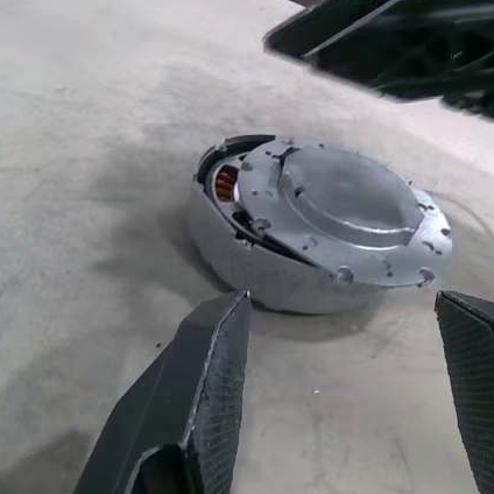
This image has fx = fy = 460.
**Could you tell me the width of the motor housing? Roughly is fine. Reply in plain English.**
Close to 4 inches.

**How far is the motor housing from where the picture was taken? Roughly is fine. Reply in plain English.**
6 inches or so.

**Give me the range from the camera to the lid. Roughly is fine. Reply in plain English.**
The camera is 6 inches from the lid.

